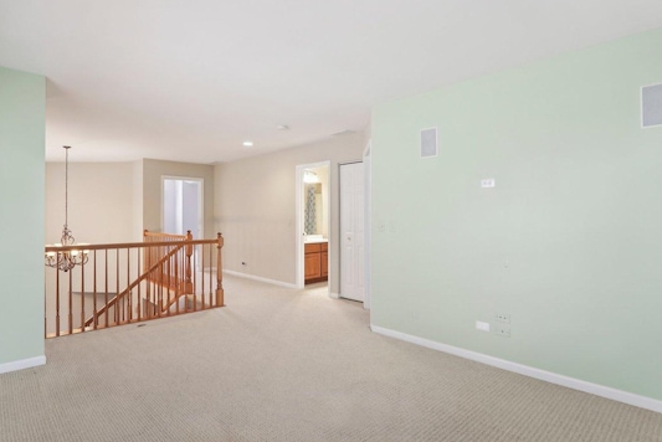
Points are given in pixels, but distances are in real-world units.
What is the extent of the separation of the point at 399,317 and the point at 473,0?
2.92 meters

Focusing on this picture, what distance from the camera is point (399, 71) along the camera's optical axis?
3.19 meters

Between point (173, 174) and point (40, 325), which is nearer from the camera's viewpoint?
point (40, 325)

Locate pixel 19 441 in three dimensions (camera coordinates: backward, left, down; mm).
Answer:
(-2075, 1793, 1268)

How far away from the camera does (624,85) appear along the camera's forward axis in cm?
265

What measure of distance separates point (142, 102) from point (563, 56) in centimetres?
398

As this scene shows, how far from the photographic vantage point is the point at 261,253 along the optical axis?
729 centimetres

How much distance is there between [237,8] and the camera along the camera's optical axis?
218 centimetres

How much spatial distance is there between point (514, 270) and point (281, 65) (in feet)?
8.48

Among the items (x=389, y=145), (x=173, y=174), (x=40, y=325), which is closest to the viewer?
(x=40, y=325)

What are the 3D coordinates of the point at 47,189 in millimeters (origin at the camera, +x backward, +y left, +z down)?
(-7995, 6270, -701)

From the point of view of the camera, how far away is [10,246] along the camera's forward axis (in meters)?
3.02

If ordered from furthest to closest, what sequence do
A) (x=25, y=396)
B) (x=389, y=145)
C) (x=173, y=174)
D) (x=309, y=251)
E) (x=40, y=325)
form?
(x=173, y=174)
(x=309, y=251)
(x=389, y=145)
(x=40, y=325)
(x=25, y=396)

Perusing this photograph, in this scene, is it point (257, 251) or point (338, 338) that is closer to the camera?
point (338, 338)

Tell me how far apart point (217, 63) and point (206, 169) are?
19.8ft

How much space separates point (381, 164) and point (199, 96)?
2.06 meters

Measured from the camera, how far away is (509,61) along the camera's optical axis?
3017mm

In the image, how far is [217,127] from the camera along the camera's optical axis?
504 centimetres

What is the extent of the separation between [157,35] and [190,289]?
3.77 m

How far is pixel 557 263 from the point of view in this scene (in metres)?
2.93

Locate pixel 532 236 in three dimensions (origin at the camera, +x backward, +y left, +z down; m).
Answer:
(-3.05, -1.64, 0.13)

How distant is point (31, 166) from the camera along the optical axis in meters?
3.12

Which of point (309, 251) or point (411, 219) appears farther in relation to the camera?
point (309, 251)
